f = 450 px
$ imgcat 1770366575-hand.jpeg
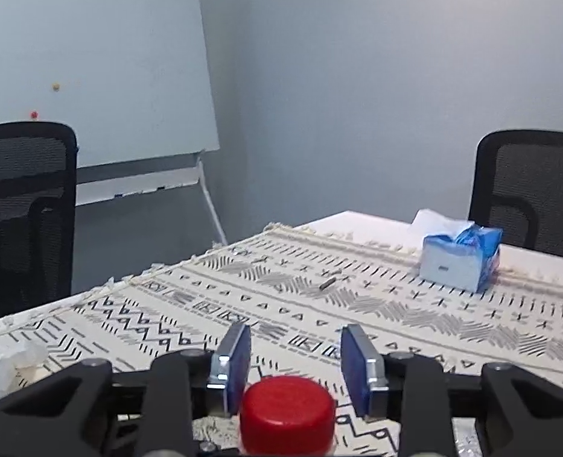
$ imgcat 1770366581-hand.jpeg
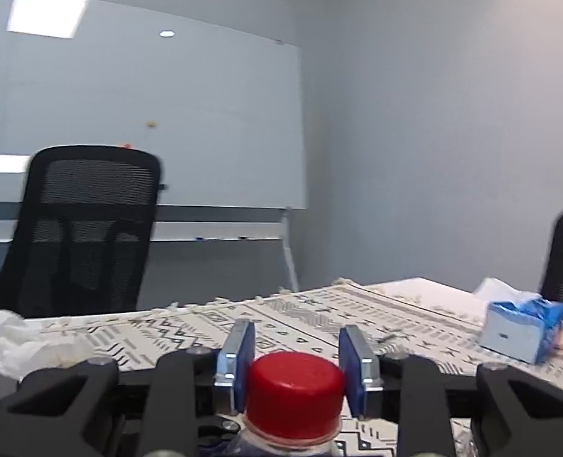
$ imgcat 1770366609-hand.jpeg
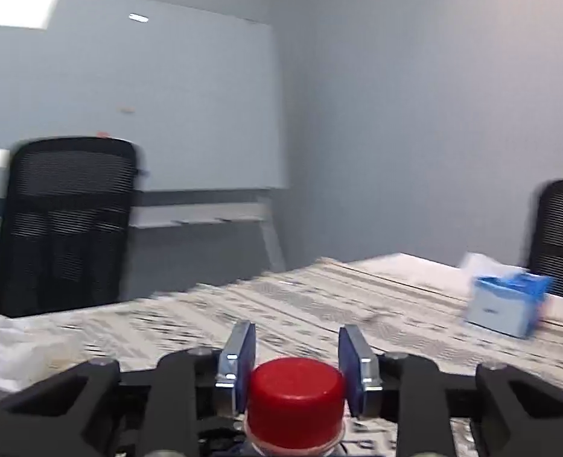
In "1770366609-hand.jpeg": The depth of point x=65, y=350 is 0.44 m.
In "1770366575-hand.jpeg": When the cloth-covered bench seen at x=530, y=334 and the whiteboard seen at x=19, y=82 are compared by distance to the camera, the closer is the cloth-covered bench.
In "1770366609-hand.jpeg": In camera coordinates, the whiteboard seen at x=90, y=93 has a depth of 1.67 m.
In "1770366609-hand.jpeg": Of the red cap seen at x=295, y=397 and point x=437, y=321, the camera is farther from point x=437, y=321.
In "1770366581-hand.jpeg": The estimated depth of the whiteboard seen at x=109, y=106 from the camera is 1.71 m.
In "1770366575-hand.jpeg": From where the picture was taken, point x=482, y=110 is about 1.50 m away.
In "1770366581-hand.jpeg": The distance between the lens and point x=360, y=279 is 2.16 m.
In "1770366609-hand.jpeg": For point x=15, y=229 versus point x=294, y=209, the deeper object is point x=294, y=209.
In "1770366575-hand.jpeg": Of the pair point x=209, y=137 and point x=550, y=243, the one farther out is point x=209, y=137.
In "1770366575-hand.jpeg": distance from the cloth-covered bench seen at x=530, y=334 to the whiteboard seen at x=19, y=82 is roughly 1.81 m
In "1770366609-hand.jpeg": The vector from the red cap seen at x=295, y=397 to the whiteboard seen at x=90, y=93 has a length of 1.85 m.
